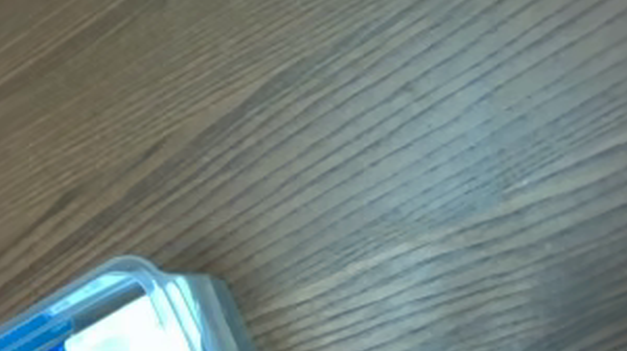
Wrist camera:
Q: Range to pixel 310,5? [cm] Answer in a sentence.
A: The range from the camera to pixel 310,5 is 40.5 cm.
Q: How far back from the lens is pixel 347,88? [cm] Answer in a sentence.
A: In camera coordinates, pixel 347,88 has a depth of 39.4 cm.
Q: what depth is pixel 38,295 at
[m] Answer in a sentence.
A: From where the picture was taken, pixel 38,295 is about 0.444 m away.
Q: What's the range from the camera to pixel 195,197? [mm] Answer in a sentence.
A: From where the picture was taken, pixel 195,197 is about 416 mm away.
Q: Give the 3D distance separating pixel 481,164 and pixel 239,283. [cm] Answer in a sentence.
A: distance from pixel 481,164 to pixel 239,283 is roughly 15.5 cm
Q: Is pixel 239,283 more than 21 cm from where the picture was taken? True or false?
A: True
